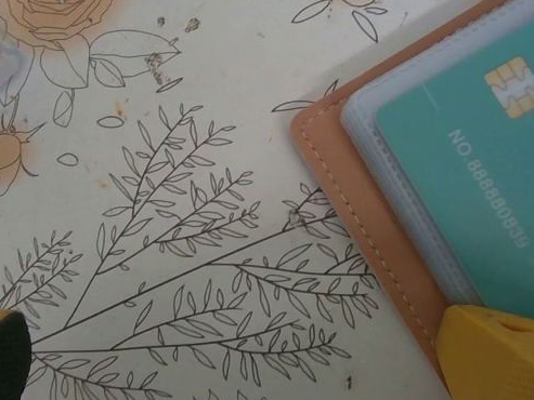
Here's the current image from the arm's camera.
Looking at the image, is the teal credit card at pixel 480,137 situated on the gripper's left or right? right
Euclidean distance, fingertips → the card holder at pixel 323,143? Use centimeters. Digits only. 5
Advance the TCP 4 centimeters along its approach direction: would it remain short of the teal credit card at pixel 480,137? no
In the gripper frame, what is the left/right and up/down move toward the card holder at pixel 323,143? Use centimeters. 2 right, 3 up
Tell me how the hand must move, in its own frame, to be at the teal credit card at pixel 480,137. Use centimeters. 5 right, 4 up, 2 forward
